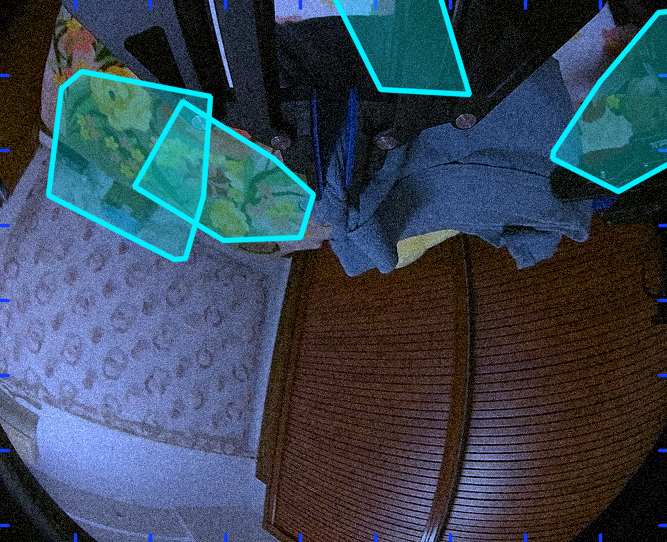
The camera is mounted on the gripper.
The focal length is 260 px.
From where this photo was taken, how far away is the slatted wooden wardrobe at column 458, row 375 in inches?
~23.1 in
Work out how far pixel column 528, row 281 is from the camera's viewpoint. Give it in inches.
~22.1 in
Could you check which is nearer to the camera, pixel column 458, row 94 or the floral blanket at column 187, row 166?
pixel column 458, row 94
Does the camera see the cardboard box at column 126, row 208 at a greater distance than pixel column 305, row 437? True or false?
true
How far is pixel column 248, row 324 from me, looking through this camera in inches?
~77.0 in
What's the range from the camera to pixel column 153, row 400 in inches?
~48.8 in
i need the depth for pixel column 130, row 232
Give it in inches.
~52.8 in
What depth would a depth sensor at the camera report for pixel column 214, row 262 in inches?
~72.6 in
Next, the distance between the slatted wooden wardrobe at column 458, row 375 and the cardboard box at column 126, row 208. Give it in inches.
~68.9 in
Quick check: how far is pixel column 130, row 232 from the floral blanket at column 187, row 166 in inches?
~39.2 in
